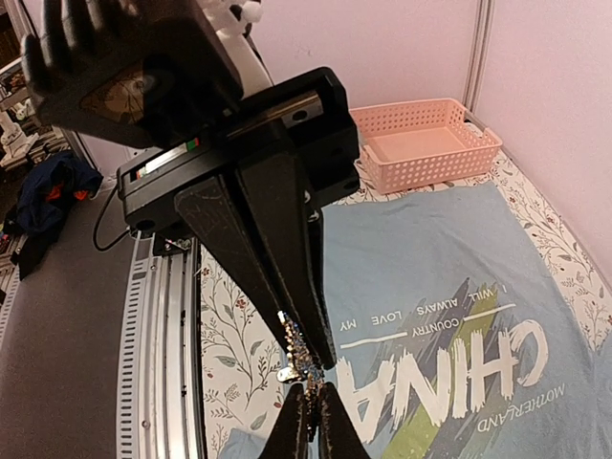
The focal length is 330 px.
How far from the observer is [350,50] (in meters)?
0.65

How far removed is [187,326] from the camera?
0.46 m

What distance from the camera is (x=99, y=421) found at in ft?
1.17

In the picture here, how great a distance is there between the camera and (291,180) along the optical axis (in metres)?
0.11

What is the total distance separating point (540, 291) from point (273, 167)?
1.737 feet

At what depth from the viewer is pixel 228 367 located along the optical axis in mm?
416

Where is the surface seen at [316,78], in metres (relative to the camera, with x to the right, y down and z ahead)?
(0.003, -0.056, 0.116)

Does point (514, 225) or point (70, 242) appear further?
point (70, 242)

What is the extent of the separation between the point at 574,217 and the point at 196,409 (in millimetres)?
752

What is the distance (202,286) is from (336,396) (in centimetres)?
46.7

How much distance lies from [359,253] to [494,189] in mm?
335

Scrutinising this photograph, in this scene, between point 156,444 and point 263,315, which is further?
point 156,444

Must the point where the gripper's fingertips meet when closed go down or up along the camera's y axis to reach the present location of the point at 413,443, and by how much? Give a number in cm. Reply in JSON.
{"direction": "down", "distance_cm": 21.1}

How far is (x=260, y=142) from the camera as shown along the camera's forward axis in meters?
0.11

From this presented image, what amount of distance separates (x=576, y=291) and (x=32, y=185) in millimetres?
1138

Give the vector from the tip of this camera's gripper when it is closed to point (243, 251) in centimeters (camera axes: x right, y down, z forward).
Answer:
(-2.3, -4.4, 1.3)

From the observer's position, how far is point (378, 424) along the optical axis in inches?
13.68

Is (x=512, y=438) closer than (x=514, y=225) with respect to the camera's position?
Yes

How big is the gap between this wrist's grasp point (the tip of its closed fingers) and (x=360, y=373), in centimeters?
34.0

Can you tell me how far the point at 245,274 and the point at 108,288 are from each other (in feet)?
1.79

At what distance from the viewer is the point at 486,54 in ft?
2.16

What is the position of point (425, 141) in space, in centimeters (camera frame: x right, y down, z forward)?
(27.7, -20.3, 72.0)

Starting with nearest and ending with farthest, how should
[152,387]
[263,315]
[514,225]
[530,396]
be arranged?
[263,315] < [530,396] < [152,387] < [514,225]

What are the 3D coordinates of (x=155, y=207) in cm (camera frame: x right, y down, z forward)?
(-5.7, -0.8, 11.3)

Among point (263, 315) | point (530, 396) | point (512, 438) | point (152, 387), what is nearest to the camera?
point (263, 315)

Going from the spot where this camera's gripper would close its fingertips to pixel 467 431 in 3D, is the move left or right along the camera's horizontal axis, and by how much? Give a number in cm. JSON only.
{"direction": "right", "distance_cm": 20.0}

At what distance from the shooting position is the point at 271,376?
405 mm
